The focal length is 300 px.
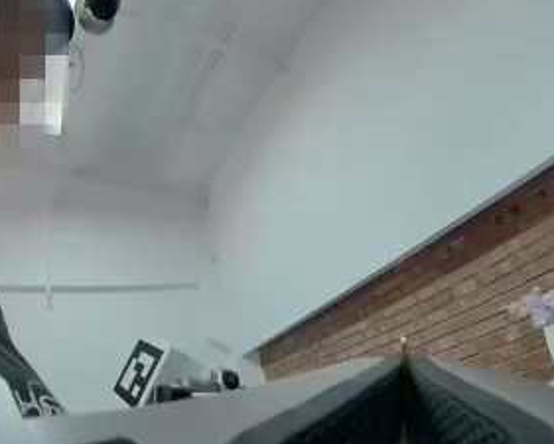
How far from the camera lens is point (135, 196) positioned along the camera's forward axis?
3.263 metres

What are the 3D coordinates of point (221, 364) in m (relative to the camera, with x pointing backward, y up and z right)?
(-2.645, -1.222, -0.537)

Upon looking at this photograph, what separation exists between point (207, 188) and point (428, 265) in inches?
109.22

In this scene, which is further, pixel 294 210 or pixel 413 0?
pixel 294 210

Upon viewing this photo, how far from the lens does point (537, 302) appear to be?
63.4cm

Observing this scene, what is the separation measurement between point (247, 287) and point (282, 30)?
6.336 feet

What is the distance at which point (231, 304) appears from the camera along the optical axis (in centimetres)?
276.5

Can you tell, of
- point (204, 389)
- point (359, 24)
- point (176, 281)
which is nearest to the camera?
point (204, 389)

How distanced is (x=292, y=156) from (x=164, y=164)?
66.62 inches

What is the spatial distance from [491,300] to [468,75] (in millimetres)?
897

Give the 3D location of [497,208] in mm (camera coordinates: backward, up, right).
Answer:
(-899, 49, 809)

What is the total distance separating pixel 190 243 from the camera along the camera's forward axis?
3.213 metres

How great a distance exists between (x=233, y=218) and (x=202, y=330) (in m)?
1.038

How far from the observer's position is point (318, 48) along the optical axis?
5.969 feet

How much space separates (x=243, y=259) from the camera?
8.378 ft

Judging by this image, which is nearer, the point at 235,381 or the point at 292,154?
the point at 235,381

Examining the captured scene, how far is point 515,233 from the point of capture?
32.73 inches

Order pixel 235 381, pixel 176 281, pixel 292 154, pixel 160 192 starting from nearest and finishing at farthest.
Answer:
pixel 235 381
pixel 292 154
pixel 176 281
pixel 160 192

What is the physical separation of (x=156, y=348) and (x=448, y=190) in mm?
1029

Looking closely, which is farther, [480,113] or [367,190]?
[367,190]

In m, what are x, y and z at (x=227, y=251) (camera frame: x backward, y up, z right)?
(-2.870, -0.266, -0.450)

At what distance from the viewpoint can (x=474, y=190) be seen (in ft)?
2.834

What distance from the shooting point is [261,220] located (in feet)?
7.531
